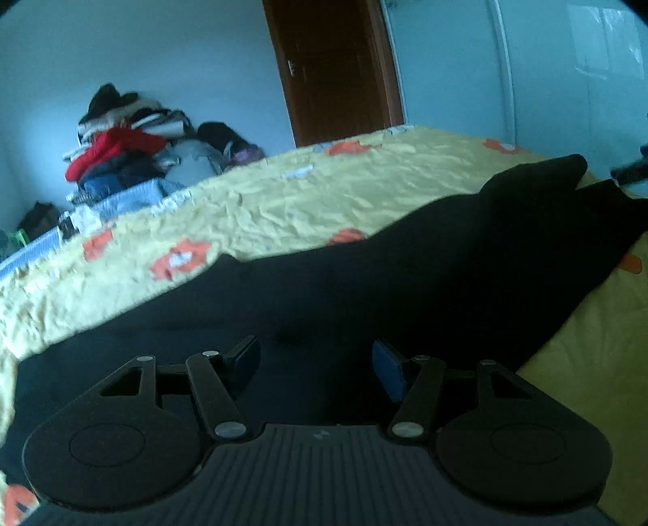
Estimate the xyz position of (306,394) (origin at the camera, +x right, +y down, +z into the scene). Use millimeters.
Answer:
(-8, 63, 148)

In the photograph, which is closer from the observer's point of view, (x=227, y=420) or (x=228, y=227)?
(x=227, y=420)

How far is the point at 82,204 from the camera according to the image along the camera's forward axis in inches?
50.56

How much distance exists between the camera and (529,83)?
1.911 feet

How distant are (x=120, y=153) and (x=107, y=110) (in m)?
0.47

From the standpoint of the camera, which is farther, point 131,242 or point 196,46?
point 196,46

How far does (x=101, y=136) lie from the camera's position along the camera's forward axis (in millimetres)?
1253

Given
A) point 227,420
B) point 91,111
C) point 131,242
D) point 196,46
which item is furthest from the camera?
point 196,46

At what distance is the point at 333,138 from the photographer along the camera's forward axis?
2.31 meters

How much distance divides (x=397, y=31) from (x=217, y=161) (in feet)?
4.38

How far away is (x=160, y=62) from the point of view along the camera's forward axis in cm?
162.7

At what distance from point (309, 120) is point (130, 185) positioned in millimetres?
1442

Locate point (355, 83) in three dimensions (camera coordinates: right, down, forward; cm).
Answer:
(26.8, -156.3, 211.9)

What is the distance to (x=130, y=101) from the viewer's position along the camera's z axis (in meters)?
1.54

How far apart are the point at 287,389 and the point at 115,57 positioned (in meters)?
2.67

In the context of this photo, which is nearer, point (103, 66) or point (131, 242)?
point (131, 242)

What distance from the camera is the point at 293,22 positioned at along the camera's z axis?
5.729ft

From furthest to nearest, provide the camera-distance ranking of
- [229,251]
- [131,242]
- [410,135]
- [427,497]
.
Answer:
[410,135] → [131,242] → [229,251] → [427,497]

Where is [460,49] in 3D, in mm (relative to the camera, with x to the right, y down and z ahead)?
(486, -795, 767)

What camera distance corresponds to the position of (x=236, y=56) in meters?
1.80

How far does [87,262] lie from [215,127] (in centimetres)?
191.5

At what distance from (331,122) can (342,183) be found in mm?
2120

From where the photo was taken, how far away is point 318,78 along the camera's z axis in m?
2.03
